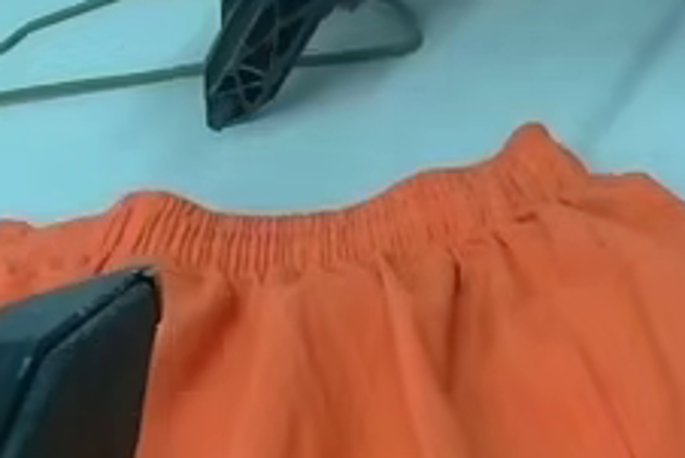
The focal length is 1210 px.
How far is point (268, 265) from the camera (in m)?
0.363
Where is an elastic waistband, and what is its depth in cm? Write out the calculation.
Location: (437, 207)
Edges: (106, 253), (584, 168)
Apparent span = √((584 - 106)² + (253 - 168)²) = 485 px
True span ≈ 15.1 cm
Distance = focal length × true span / apparent span = 1210 × 15.1 / 485 = 37.7 cm
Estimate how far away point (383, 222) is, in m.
0.364
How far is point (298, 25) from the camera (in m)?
0.440
